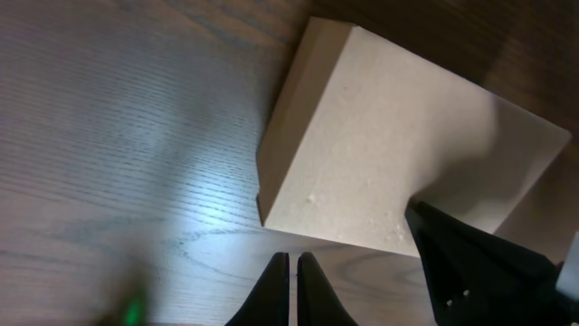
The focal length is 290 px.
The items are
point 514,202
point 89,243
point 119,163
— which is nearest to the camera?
point 514,202

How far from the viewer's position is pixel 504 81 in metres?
0.30

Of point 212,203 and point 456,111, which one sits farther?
point 212,203

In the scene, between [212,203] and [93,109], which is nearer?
[93,109]

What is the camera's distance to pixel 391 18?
0.25 meters

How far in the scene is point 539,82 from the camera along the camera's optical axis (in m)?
0.31

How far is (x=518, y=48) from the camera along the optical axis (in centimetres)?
28.4

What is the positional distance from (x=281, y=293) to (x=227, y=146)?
0.22m

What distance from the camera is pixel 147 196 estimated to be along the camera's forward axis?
0.28 meters

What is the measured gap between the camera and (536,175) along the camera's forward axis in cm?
21.9

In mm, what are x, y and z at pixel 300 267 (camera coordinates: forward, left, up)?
(83, -3, -30)

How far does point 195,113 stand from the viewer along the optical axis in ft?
0.84

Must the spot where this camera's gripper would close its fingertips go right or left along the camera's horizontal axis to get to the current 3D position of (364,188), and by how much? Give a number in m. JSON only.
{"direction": "right", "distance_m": 0.049}

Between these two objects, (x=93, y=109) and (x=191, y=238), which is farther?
(x=191, y=238)

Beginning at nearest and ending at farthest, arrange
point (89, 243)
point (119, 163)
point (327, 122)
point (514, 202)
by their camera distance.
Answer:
1. point (327, 122)
2. point (514, 202)
3. point (119, 163)
4. point (89, 243)

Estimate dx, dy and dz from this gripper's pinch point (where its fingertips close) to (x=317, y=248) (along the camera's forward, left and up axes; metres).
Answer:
(0.262, -0.033, -0.070)

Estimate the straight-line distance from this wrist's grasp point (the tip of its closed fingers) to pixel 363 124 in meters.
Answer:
0.11

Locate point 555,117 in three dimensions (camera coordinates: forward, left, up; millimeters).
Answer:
(332, -302, 53)

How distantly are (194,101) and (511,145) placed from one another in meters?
0.24

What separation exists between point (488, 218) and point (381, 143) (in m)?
0.12

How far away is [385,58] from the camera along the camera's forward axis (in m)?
0.16

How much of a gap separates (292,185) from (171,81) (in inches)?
5.45

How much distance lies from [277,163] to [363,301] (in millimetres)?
314

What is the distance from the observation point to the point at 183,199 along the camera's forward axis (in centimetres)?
29.2

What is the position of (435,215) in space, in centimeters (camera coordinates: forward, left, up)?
(19.5, -9.6, -3.4)

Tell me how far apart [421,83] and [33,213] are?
1.124 feet

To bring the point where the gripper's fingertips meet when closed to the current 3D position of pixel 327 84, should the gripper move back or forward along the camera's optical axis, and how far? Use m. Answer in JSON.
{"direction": "forward", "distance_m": 0.068}
